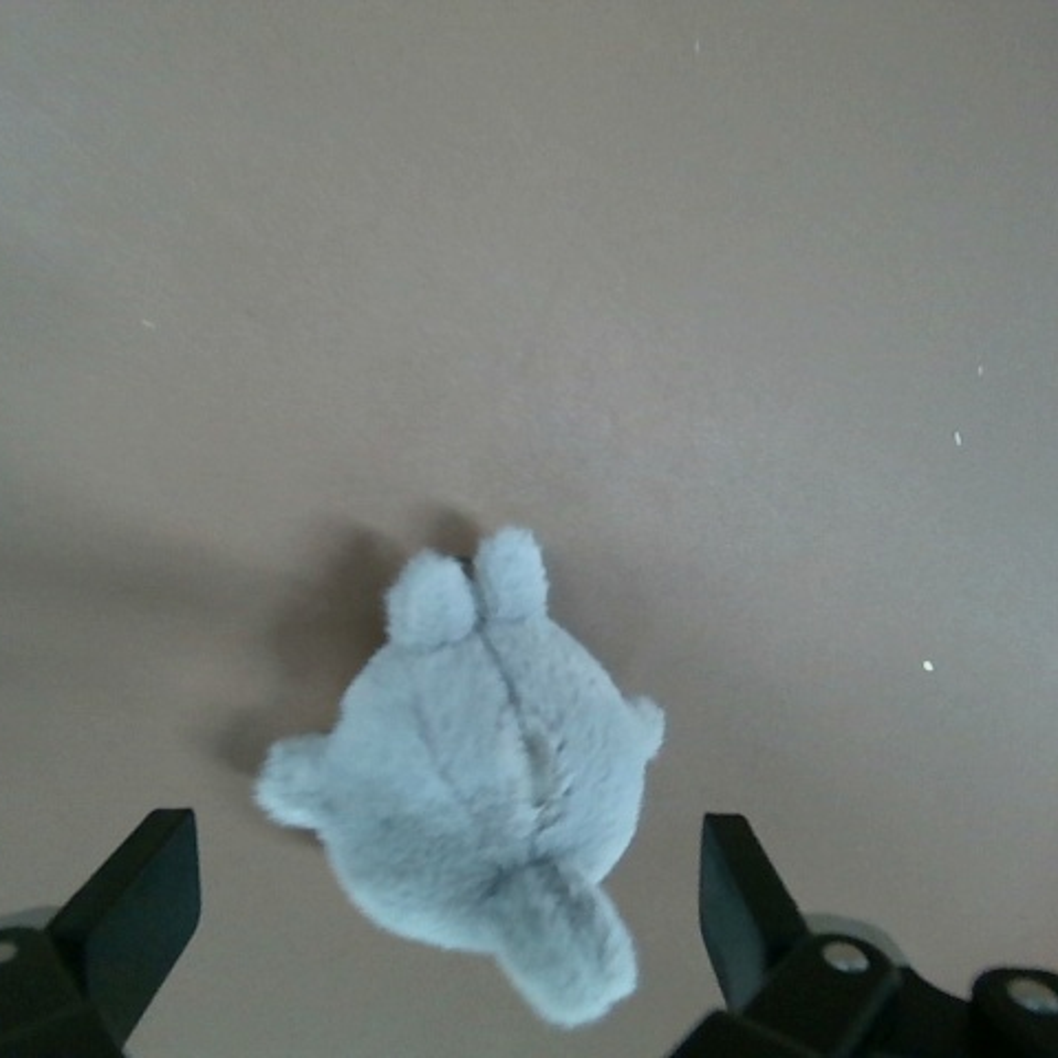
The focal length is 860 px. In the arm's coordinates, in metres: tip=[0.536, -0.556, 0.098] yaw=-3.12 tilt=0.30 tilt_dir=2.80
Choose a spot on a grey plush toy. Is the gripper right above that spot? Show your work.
Grey plush toy: pixel (468, 794)
Spot straight below the gripper: (410, 767)
Error right in the picture: about 0.012 m
Error up in the picture: about -0.006 m
Picture right, in the arm's axes = (cos(yaw), sin(yaw)) = (cos(-3.12), sin(-3.12)) = (-1.000, -0.022)
Picture up, in the arm's axes = (-sin(yaw), cos(yaw)) = (0.022, -1.000)
Move = error right * picture right + error up * picture up = 0.012 * (-1.000, -0.022) + (-0.006) * (0.022, -1.000) = (-0.012, 0.006) m
Target = tip + move = (0.536, -0.556) + (-0.012, 0.006) = (0.524, -0.550) m
Distance to move = sqrt((-0.012)^2 + 0.006^2) = 0.013 m
Lined up (within 0.02 m)? 0.013 < 0.02, so yes
